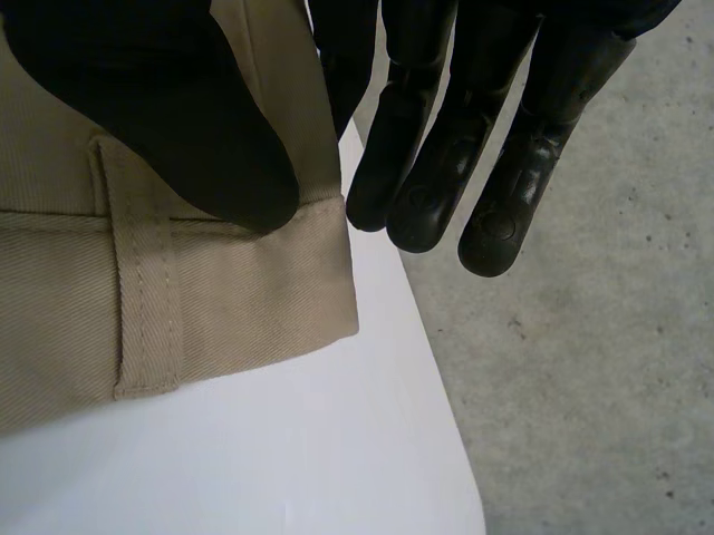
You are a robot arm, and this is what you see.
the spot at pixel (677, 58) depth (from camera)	42.7 centimeters.
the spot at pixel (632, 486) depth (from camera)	50.4 centimeters.
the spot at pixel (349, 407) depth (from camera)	29.6 centimeters.
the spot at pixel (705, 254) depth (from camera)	44.5 centimeters.
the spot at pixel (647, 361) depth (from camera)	47.8 centimeters.
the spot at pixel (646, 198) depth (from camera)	45.4 centimeters.
